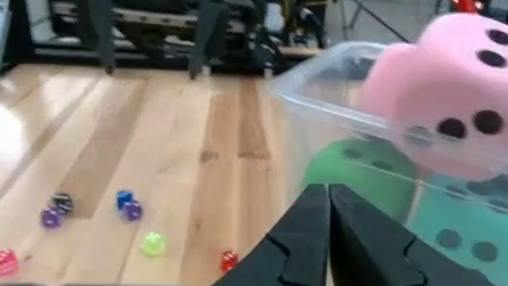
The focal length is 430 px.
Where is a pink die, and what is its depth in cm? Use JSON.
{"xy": [462, 87], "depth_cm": 24.0}
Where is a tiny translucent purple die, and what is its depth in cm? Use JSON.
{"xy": [51, 217], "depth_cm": 37.4}
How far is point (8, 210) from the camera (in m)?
0.389
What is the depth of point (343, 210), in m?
0.088
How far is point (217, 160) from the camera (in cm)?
49.8
